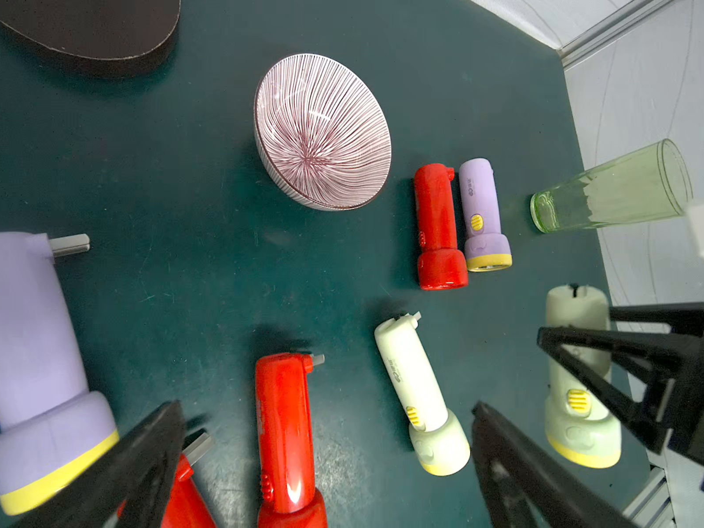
pixel (475, 403) camera range (cm): 33.7
pixel (249, 232) or pixel (39, 301) in front: pixel (39, 301)
farther from viewpoint pixel (417, 271) vs pixel (176, 242): pixel (417, 271)
pixel (192, 123) ↔ pixel (293, 410) distance (cm): 20.9
